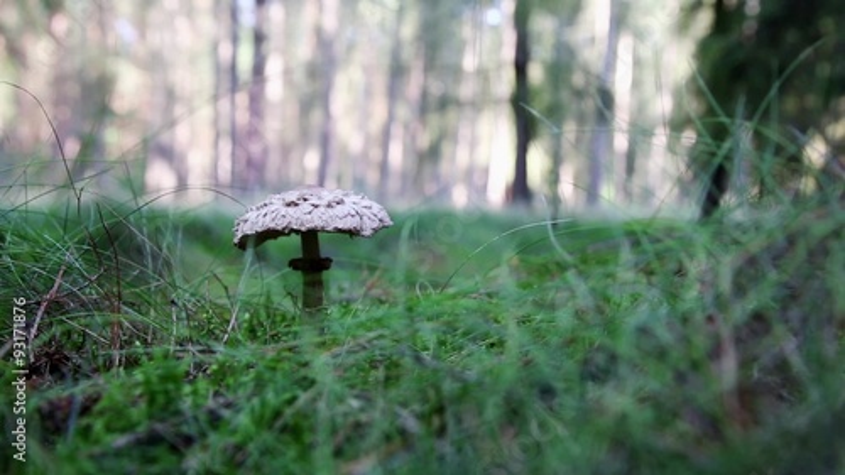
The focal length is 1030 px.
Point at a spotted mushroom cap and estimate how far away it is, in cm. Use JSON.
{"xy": [310, 215], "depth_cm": 76.9}
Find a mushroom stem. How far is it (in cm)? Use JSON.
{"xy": [311, 272], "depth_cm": 82.8}
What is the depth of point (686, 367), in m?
0.543
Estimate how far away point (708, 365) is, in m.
0.543
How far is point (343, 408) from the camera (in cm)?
57.6
